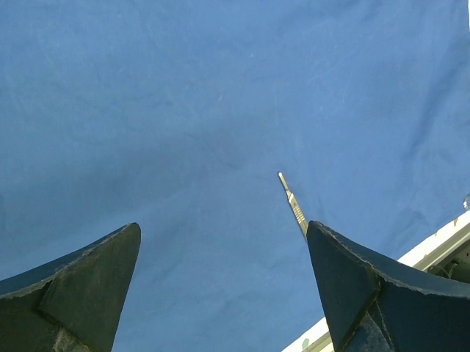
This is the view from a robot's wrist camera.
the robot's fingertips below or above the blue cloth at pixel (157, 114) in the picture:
below
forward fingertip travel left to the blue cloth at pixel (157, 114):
0.128 meters
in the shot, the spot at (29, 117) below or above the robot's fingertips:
above
